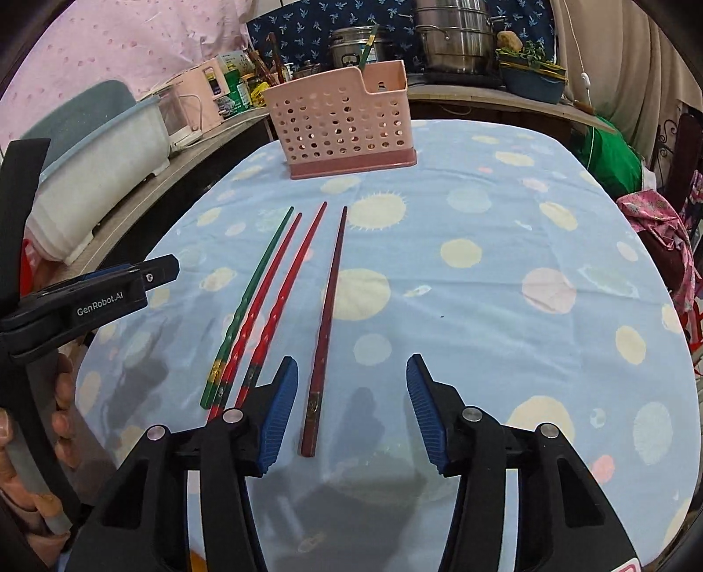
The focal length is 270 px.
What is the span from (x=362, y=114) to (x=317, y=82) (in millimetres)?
71

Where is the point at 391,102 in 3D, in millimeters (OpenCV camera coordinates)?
(46, -236, 270)

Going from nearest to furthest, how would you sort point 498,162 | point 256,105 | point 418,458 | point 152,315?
point 418,458, point 152,315, point 498,162, point 256,105

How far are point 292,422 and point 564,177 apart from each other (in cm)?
42.5

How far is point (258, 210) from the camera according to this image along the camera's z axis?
1.094ft

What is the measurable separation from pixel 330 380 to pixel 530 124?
37.00 inches

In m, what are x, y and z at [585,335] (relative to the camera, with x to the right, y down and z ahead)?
(0.164, 0.028, 0.140)

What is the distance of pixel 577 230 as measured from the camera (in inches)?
7.95

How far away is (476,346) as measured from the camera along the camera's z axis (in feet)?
0.525

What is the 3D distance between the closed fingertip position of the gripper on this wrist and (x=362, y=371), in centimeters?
4.0

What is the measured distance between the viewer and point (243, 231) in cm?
30.8

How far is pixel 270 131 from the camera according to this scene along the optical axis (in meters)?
0.743

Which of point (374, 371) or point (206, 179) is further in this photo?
point (206, 179)

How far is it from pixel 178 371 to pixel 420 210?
273mm

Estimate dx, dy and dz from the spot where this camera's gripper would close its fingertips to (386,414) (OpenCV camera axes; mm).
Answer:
(18, 32, 17)

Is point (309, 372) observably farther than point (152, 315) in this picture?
No

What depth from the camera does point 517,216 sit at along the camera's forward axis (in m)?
0.228

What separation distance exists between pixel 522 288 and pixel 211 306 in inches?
10.55

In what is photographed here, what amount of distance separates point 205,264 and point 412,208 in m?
0.239

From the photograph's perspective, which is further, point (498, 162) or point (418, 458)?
point (498, 162)

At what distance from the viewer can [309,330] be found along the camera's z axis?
196 mm

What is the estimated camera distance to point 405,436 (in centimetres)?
13.6

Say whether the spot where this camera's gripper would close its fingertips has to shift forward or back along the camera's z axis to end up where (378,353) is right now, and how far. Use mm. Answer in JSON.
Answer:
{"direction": "forward", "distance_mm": 44}

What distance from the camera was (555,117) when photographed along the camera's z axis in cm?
53.1

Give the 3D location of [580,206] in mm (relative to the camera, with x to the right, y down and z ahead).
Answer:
(267, -106, 224)

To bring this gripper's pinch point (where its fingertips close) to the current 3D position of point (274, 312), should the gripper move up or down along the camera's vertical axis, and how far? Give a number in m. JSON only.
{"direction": "up", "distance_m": 0.023}

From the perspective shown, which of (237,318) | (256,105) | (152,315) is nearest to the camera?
(237,318)
